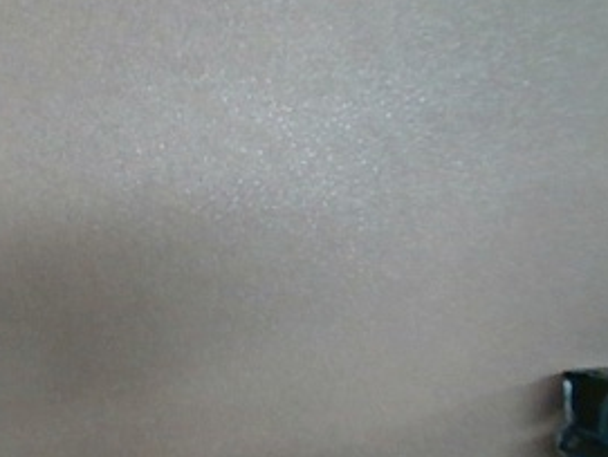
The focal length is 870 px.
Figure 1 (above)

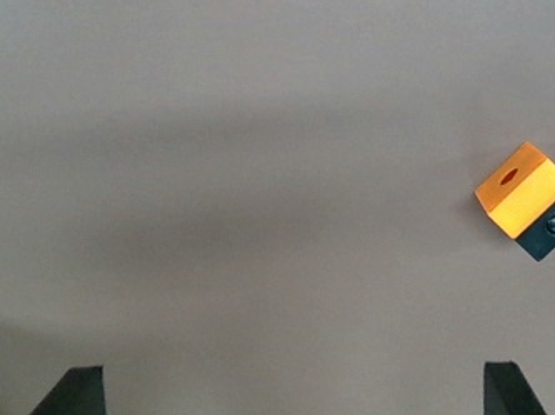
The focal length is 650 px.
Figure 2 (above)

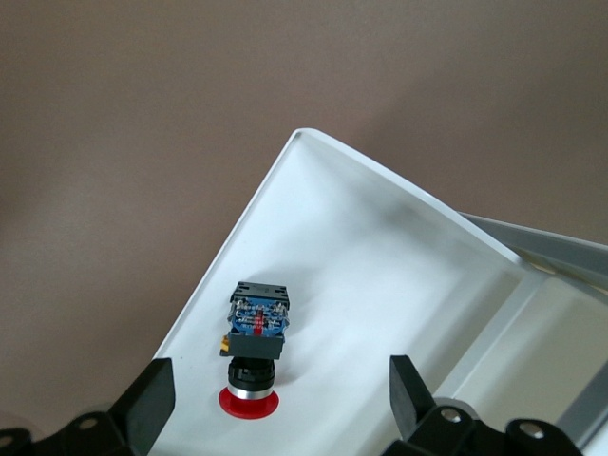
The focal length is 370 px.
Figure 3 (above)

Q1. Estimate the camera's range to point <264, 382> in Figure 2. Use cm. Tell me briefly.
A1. It's 71.9 cm away.

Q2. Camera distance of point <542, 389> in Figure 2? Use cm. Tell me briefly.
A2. The camera is 68.0 cm from point <542, 389> in Figure 2.

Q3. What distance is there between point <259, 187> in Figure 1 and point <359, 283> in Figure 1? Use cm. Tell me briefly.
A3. roughly 2.8 cm

